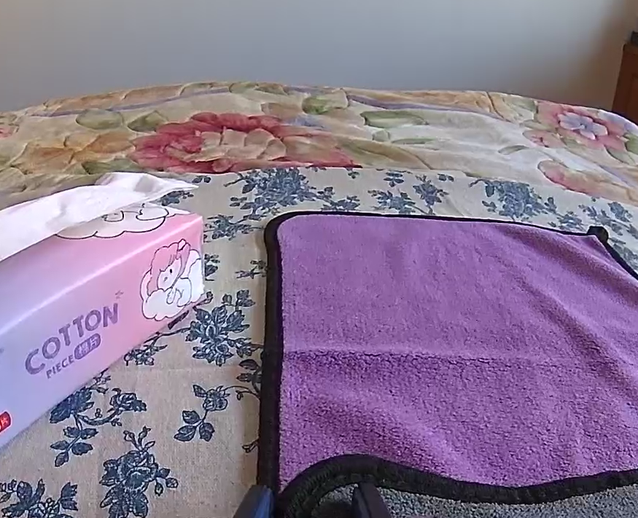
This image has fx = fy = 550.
the flowered bed at (238, 138) z-depth:
66.4 cm
camera depth of the purple towel at (479, 349):
26.3 cm
viewer distance to pixel (154, 180):
25.3 cm
pixel (414, 203) distance from viewpoint:
46.2 cm
viewer distance to pixel (273, 378):
23.2 cm
depth to pixel (18, 290):
18.4 cm
nearer the camera, pixel (65, 47) or pixel (434, 501):
Pixel (434, 501)
camera-to-pixel (402, 301) distance:
30.0 cm
